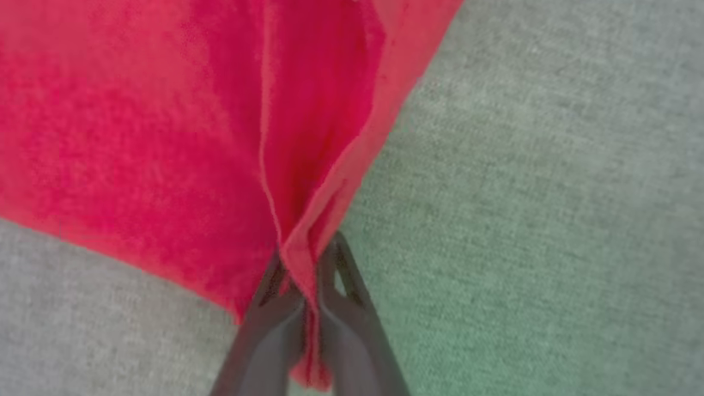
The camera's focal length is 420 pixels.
**How far does the point at 671,153 lie from the point of view of this shot? Use centimeters.**
About 10.4 centimetres

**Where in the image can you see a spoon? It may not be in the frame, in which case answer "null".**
null

**Please give distance of the point at 571,30 from the point at 190,145. Use centimeters.**
About 9.1 centimetres

**Where in the image can you see the red fabric? It may not be in the frame, in which case answer "null".**
14,73

